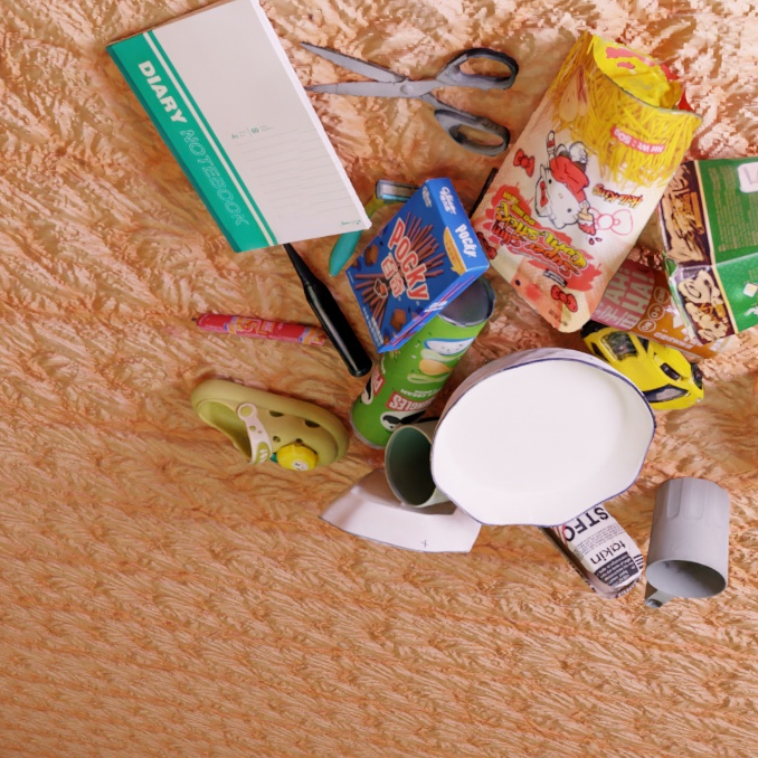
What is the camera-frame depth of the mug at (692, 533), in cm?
110.6
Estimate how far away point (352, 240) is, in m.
0.88
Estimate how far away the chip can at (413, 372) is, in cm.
99.4
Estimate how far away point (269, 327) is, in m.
1.04
